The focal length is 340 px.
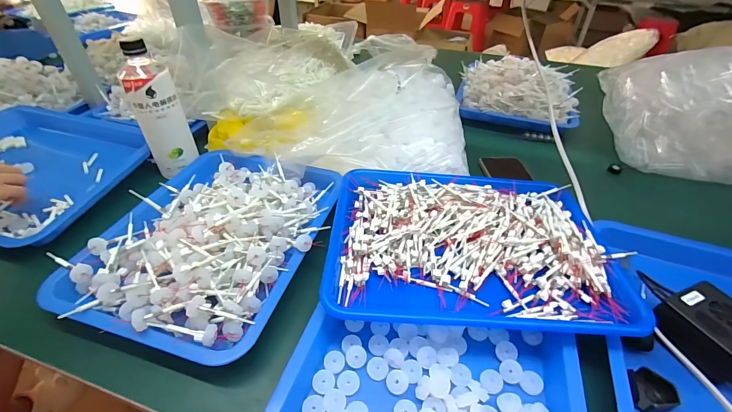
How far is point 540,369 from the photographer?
34.4cm

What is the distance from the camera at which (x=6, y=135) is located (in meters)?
0.637

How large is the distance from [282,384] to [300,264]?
0.138m

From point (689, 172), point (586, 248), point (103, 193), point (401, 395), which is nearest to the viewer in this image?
point (401, 395)

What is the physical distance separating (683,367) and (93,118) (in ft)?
3.246

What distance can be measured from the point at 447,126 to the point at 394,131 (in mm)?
88

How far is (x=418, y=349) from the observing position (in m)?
0.348

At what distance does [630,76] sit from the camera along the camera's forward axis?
0.766 m

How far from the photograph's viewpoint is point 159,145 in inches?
20.87

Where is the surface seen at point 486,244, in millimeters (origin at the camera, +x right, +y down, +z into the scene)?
(145, 46, 402)

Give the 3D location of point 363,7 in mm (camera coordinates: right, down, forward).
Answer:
(-21, -1423, 2401)

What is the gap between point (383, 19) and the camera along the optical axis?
2.420 m

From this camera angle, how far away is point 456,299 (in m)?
0.363

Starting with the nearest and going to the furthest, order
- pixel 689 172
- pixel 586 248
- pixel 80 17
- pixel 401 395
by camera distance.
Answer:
1. pixel 401 395
2. pixel 586 248
3. pixel 689 172
4. pixel 80 17

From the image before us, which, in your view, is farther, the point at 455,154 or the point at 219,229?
the point at 455,154

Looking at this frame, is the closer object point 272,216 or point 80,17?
point 272,216

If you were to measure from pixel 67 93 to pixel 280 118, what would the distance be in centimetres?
52.7

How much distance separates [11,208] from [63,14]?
0.378 m

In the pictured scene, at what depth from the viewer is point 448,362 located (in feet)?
1.112

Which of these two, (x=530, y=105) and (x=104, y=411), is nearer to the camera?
(x=530, y=105)

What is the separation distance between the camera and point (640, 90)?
703mm

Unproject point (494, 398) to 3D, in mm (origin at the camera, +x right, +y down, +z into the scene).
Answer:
(122, 183, 319)

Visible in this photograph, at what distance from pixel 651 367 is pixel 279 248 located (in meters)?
0.429
